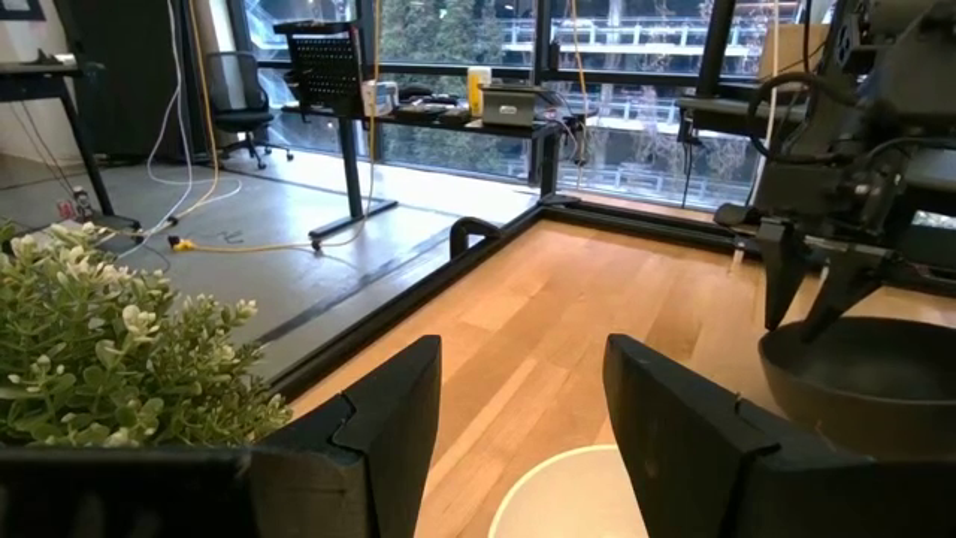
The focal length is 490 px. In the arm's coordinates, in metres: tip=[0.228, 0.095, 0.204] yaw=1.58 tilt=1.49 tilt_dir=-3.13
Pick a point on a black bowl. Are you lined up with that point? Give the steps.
Black bowl: pixel (864, 381)
Going straight down, the gripper lands: below the image
Error right in the image ≈ 0.309 m
Error up in the image ≈ 0.234 m
Image right, in the arm's axes = (cos(yaw), sin(yaw)) = (cos(1.58), sin(1.58)) = (-0.009, 1.000)
Image up, in the arm's axes = (-sin(yaw), cos(yaw)) = (-1.000, -0.009)
Move = error right × image right + error up × image up = 0.309 × (-0.009, 1.000) + 0.234 × (-1.000, -0.009) = (-0.237, 0.307) m
Target = tip + move = (0.228, 0.095) + (-0.237, 0.307) = (-0.009, 0.402) m
Distance to move = √((-0.237)² + 0.307²) = 0.388 m
Lined up (within 0.02 m)? 0.388 ≥ 0.02, so no
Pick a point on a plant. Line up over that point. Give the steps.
Plant: pixel (124, 368)
Going straight down, the gripper lands: below the image
Error right in the image ≈ -0.143 m
Error up in the image ≈ 0.054 m
Image right, in the arm's axes = (cos(yaw), sin(yaw)) = (cos(1.58), sin(1.58)) = (-0.009, 1.000)
Image up, in the arm's axes = (-sin(yaw), cos(yaw)) = (-1.000, -0.009)
Move = error right × image right + error up × image up = -0.143 × (-0.009, 1.000) + 0.054 × (-1.000, -0.009) = (-0.053, -0.143) m
Target = tip + move = (0.228, 0.095) + (-0.053, -0.143) = (0.175, -0.048) m
Distance to move = √((-0.053)² + (-0.143)²) = 0.153 m
Already lined up (within 0.02 m)? 0.153 ≥ 0.02, so no
